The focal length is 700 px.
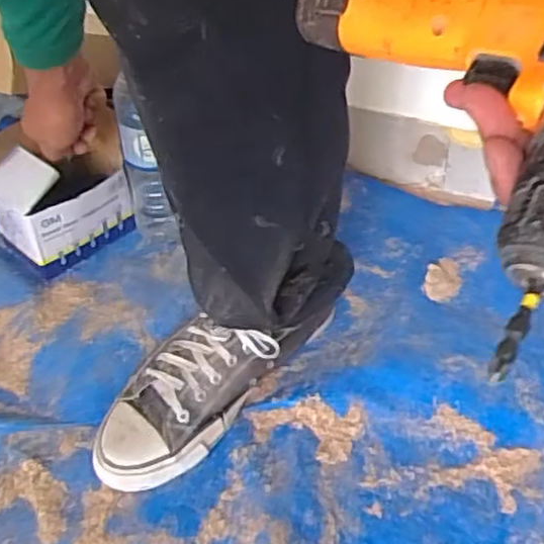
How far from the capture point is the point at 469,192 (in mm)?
875

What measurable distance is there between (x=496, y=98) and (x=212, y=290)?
37.9 cm

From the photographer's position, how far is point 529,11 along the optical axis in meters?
0.291

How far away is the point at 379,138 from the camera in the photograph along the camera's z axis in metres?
0.868

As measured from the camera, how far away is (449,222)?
833 mm

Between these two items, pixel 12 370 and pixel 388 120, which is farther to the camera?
pixel 388 120

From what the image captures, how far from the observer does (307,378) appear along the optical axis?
0.685 m

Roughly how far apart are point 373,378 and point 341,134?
24.4 centimetres

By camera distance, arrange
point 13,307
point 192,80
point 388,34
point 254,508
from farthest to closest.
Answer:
point 13,307, point 254,508, point 192,80, point 388,34

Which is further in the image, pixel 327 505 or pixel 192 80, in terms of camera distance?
pixel 327 505

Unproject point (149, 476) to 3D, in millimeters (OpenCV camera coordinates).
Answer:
(-104, 169, 606)

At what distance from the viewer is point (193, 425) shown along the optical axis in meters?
0.623

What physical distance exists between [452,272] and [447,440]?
0.208 metres

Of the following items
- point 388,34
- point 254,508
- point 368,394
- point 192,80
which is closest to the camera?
point 388,34

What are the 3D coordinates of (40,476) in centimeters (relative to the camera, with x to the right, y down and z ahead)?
(-20.2, 17.6, 62.6)

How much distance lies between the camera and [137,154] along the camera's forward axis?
75.2cm

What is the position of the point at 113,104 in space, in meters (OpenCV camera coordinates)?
(-0.174, -0.184, 0.740)

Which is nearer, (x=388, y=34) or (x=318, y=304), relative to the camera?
(x=388, y=34)

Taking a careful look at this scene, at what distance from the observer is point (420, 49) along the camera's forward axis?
12.66 inches

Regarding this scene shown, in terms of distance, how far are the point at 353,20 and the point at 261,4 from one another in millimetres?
104

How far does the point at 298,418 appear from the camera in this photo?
65.6 centimetres

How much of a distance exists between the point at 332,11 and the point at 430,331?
0.428 m

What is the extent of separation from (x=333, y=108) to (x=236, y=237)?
0.400 ft
